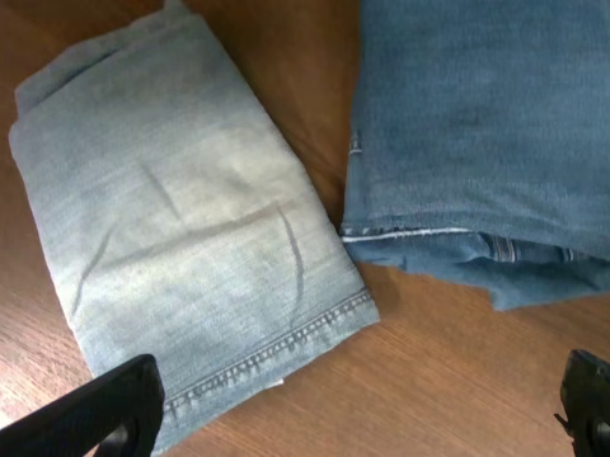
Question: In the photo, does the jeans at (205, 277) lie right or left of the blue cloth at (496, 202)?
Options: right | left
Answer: left

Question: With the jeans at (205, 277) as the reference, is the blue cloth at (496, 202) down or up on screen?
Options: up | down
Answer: up

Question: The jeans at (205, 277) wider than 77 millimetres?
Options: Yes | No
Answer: Yes

